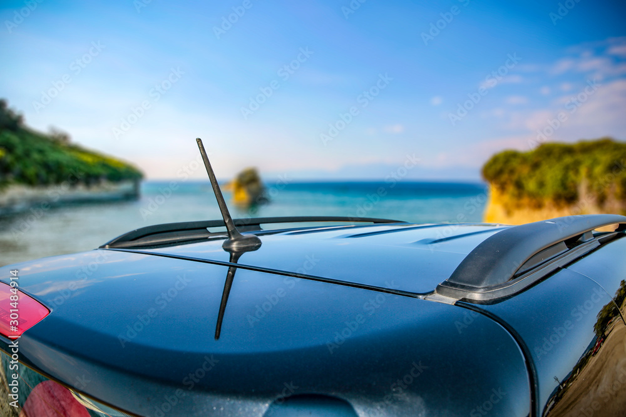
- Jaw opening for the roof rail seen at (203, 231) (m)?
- About 0.056 m, judging by the image.
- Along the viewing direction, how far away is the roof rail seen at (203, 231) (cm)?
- Somewhere near 191.3 cm.
